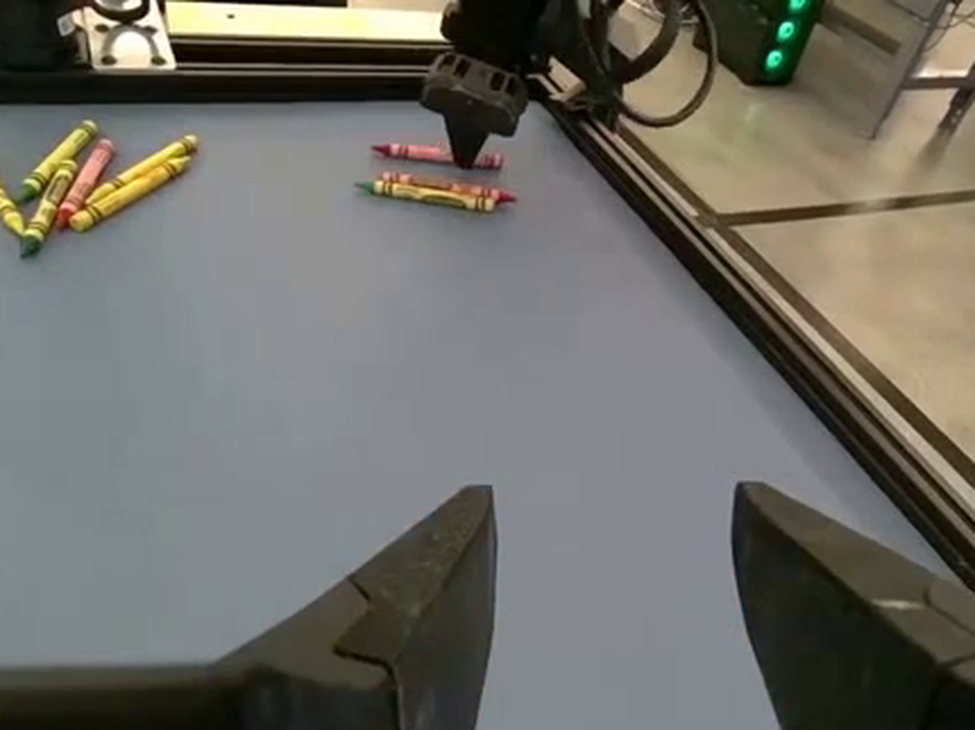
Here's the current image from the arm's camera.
The yellow crayon at x=5, y=207, left of the hand or right of it?
Answer:
left
How big a vertical shift, in the gripper's own frame, aims the gripper at the yellow crayon at x=5, y=207?
Answer:
up 0.7 inches
how far till the fingertips are even with the yellow crayon at x=5, y=207
Answer:
roughly 12.1 inches
